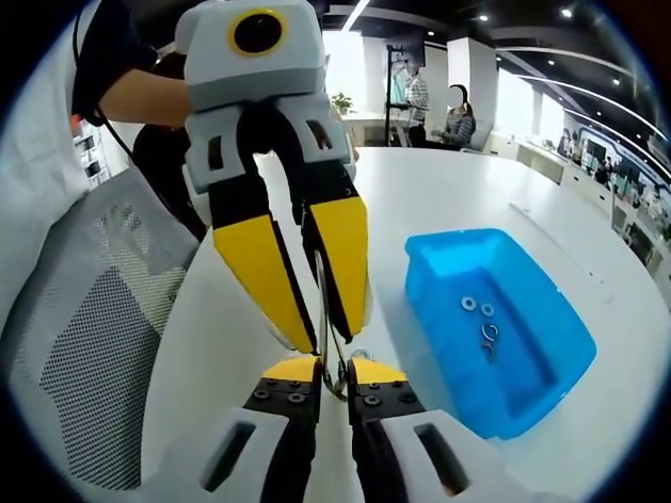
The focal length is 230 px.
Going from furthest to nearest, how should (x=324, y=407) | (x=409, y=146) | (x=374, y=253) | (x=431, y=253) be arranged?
(x=409, y=146) > (x=374, y=253) > (x=431, y=253) > (x=324, y=407)

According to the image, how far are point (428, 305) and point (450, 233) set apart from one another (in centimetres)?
7.3

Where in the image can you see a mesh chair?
(91, 349)

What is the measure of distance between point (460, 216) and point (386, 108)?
5.644 ft

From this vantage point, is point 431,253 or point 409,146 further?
point 409,146

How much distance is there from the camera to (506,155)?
221.0 cm

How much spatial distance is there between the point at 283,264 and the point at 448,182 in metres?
0.475

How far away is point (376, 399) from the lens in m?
0.069

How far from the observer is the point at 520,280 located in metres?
0.164

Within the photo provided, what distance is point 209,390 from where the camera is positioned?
5.04 inches

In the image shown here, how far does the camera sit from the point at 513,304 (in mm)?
169

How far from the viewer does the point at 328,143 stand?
0.327 ft

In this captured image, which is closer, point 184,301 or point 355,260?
point 355,260

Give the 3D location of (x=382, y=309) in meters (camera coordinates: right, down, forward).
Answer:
(0.041, 0.051, 0.190)

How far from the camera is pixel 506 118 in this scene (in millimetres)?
2912

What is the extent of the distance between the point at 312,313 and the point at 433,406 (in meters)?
0.126

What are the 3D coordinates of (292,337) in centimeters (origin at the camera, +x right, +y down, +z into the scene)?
(-1.6, 3.3, 8.1)

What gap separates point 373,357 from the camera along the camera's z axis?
0.154m
